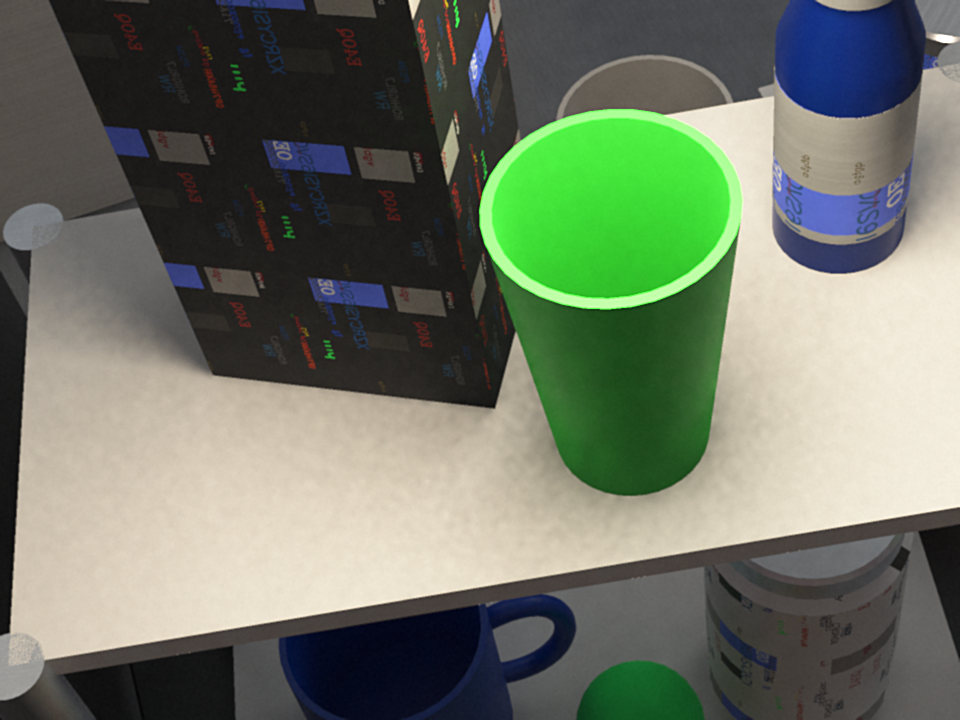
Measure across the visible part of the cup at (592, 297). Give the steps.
Physical size: about 6.2 cm
Edges: (500, 284), (726, 317)
Size in the image = sqrt((726 - 500)^2 + (317 - 284)^2) = 228 px
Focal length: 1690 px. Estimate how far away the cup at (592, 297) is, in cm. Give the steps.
Depth = focal length * physical size / size in the image = 1690 * 6.2 / 228 = 46.0 cm
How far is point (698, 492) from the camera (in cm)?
50.0
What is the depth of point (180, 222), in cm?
48.3
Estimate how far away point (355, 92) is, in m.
0.421
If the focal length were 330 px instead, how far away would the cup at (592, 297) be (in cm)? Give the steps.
Depth = focal length * physical size / size in the image = 330 * 6.2 / 228 = 9.0 cm
